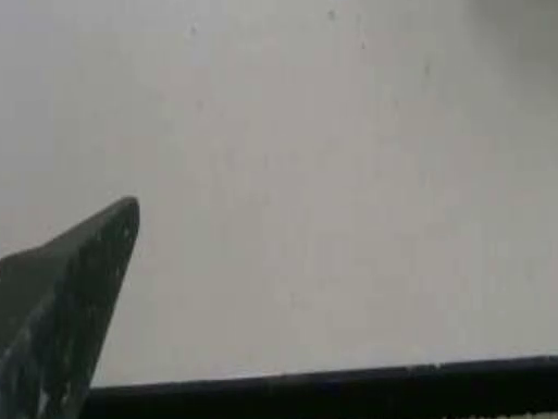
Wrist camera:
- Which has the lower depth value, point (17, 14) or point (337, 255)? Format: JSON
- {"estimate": "point (17, 14)"}
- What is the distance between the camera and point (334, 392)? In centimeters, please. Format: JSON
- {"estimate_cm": 50.1}
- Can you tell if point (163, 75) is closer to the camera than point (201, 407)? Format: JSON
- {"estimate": true}
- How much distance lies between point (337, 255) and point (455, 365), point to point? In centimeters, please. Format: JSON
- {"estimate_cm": 14.9}
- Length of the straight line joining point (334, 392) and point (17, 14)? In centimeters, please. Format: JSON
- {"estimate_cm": 35.3}
